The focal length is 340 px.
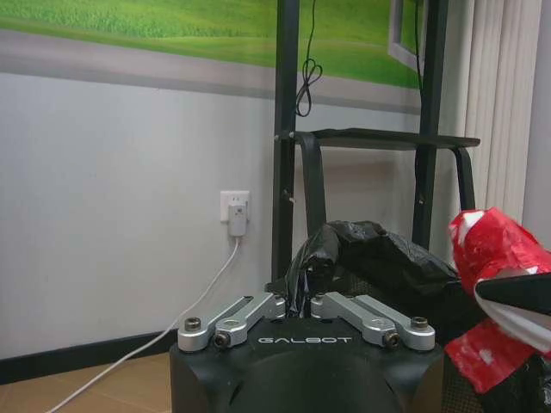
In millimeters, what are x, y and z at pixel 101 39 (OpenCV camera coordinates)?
(-394, -389, 756)

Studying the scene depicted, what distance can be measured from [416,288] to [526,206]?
1.27m

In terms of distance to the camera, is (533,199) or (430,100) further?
(533,199)

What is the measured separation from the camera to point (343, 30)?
1.01m

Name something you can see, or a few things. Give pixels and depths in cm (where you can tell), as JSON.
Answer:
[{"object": "crumpled liner", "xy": [379, 258], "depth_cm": 28.7}, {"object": "white cable", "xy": [180, 319]}]

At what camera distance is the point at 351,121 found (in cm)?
106.2

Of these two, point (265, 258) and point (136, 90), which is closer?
point (136, 90)

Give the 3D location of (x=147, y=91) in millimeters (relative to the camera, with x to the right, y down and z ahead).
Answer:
(-310, -289, 811)

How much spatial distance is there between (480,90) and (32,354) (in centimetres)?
145.1

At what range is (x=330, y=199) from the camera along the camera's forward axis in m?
1.06

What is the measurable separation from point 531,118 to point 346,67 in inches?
29.53

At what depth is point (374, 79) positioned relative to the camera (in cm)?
107.6

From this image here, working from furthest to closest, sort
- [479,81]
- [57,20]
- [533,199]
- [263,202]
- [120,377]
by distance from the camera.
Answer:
[533,199] → [479,81] → [263,202] → [120,377] → [57,20]

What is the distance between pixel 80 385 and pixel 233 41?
2.984 feet

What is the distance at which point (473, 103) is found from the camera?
3.522ft

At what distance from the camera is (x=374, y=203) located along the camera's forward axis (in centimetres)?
114.1

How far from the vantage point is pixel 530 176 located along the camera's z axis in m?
1.24

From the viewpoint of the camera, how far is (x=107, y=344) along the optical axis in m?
0.84
